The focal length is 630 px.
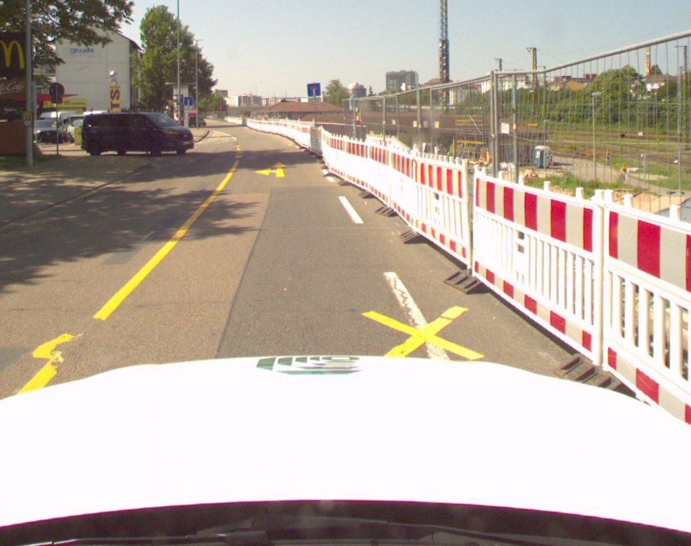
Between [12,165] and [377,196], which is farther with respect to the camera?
[12,165]

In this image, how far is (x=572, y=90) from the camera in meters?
4.65

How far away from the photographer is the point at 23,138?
20.6 meters

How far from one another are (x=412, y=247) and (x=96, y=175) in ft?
42.8

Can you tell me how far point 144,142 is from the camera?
26349mm

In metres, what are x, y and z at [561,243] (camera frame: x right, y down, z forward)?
(1.35, -0.21, 4.18)

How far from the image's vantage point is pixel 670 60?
139 inches

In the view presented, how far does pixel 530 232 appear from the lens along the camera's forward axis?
4601mm

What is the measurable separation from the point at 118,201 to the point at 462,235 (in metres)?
8.69

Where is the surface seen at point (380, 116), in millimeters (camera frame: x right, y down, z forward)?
(751, -3389, 13671)

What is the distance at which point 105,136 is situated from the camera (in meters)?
27.0

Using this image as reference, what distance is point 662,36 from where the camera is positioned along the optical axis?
3.54 meters

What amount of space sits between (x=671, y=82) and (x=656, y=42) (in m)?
0.25

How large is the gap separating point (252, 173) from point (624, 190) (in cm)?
2132

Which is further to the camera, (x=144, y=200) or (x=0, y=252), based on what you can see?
(x=144, y=200)

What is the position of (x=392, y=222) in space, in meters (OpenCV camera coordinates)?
(0.66, -0.75, 9.37)

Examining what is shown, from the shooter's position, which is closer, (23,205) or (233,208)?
(233,208)

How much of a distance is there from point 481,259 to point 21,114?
1857cm

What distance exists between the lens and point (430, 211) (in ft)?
24.1

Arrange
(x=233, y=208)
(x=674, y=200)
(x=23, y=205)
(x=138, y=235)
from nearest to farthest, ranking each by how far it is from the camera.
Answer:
1. (x=138, y=235)
2. (x=233, y=208)
3. (x=23, y=205)
4. (x=674, y=200)

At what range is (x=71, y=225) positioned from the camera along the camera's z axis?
9.83m

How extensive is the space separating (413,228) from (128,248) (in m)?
3.57

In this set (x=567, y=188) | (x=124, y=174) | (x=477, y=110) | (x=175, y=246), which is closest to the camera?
(x=477, y=110)
